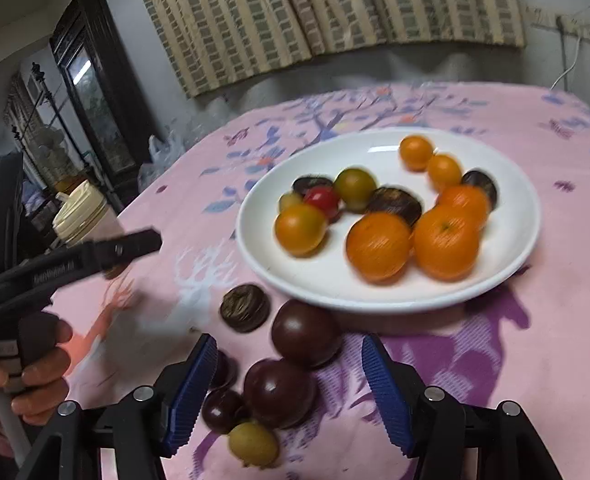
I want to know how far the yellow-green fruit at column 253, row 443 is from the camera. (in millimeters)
The camera is 114 mm from the yellow-green fruit at column 253, row 443.
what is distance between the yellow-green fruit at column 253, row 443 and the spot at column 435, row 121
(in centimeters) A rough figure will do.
Roughly 44 cm.
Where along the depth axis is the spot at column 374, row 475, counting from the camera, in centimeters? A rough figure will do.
That's 10 cm.
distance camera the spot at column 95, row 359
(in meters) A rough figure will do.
That's 0.21 m.
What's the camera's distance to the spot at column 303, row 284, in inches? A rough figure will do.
Looks like 8 in.
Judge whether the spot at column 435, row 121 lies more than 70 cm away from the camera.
Nope.
